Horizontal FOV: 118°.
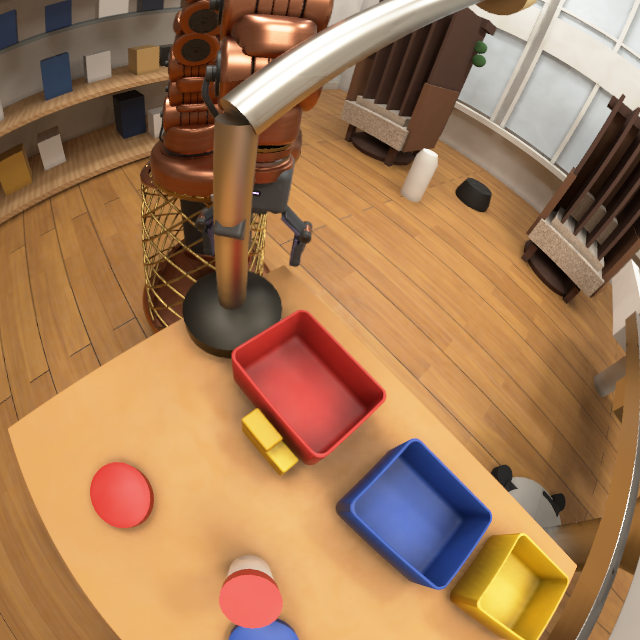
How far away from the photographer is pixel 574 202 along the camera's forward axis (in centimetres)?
169.5

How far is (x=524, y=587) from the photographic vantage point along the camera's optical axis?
8.11 inches

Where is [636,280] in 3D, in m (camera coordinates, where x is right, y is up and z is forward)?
(1.632, 0.204, 0.998)

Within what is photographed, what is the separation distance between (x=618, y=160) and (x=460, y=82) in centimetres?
156.5

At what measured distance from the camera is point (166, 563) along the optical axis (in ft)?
0.605

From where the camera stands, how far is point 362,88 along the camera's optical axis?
7.724 ft

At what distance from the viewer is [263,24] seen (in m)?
0.148

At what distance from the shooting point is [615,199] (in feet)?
5.086

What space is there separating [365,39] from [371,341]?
1.316 meters

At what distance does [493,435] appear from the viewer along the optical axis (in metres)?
1.256

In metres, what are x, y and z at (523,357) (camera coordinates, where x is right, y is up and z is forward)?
(1.225, -0.226, 1.588)

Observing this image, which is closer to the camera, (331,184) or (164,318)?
(164,318)

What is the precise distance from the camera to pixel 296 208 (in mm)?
1878

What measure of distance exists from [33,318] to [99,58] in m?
1.993

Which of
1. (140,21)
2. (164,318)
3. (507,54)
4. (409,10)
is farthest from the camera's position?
(507,54)

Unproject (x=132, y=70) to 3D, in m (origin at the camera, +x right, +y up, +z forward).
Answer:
(-1.454, 1.935, 1.543)

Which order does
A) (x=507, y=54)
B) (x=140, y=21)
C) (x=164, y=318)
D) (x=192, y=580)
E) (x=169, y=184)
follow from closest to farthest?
(x=192, y=580) < (x=169, y=184) < (x=164, y=318) < (x=140, y=21) < (x=507, y=54)

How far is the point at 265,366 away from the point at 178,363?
91 mm

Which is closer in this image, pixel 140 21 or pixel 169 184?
pixel 169 184

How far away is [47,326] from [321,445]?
4.946 feet

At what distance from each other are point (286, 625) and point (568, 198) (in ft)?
10.467

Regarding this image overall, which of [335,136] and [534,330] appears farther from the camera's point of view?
[335,136]

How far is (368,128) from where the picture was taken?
2411mm
